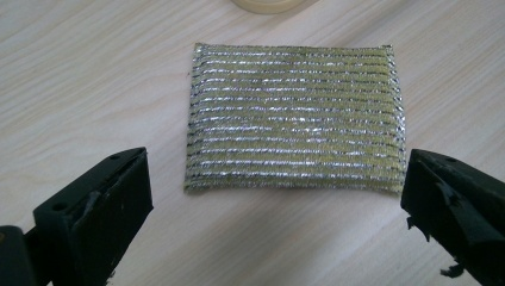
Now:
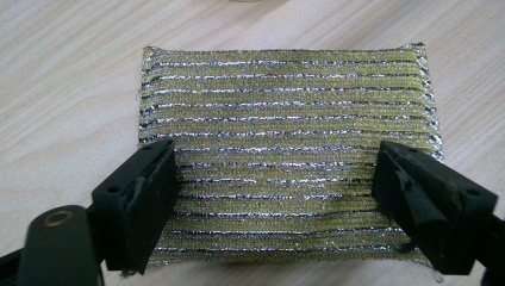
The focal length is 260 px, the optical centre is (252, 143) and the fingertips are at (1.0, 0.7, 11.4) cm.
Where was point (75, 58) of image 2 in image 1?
[141, 50]
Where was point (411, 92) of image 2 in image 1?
[381, 76]
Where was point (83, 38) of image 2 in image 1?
[147, 36]
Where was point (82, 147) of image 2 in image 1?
[147, 110]
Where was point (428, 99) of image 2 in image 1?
[394, 82]
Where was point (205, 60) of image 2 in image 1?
[240, 51]
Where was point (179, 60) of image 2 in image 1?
[221, 50]
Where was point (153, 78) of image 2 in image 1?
[202, 62]
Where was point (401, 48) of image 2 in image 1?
[376, 47]
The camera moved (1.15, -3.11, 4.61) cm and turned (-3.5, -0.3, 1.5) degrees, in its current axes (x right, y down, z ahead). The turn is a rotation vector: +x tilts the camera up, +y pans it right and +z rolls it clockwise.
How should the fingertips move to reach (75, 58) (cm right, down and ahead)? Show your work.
Match in image 1: (141, 50)
Lens distortion: small
Without the rotation = (141, 50) rotated by (3.5, 0.3, -1.5) degrees = (137, 35)
Disparity in x = 137 - 75 = 62 px
Pixels from centre = 137 - 252 = -115 px
Depth = (focal length × move right - pixels from centre × move ahead) / disparity = (260 × 1.15 - (-115) × 4.61) / 62 = (299 - (-530.15)) / 62 = 829.15 / 62 = 13.4 cm
Right of the camera ≈ -9.3 cm
Down from the camera ≈ -4.4 cm
From the fingertips = (right, down, depth) - fingertips = (-9.3, -4.4, 13.4) - (1.0, 0.7, 11.4) = (-10.3, -5.1, 2.0) cm
Is that point where the fingertips would close? no
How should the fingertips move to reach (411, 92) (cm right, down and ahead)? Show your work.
Match in image 1: (381, 76)
Lens distortion: small
Without the rotation = (381, 76) rotated by (3.5, 0.3, -1.5) degrees = (383, 55)
Disparity in y = 55 - 92 = -37 px
Pixels from centre = 55 - 143 = -88 px
Depth = (focal length × move down - pixels from centre × move ahead) / disparity = (260 × (-3.11) - (-88) × 4.61) / (-37) = (-808.6 - (-405.68)) / (-37) = -402.92 / (-37) = 10.9 cm
Right of the camera = (x - centre x) × depth / focal length = (411 - 252) × 10.9 / 260 = 6.7 cm
Down from the camera = (y - centre y) × depth / focal length = (92 - 143) × 10.9 / 260 = -2.1 cm
From the fingertips = (right, down, depth) - fingertips = (6.7, -2.1, 10.9) - (1.0, 0.7, 11.4) = (5.7, -2.8, -0.5) cm
Is that point where the fingertips would close? no
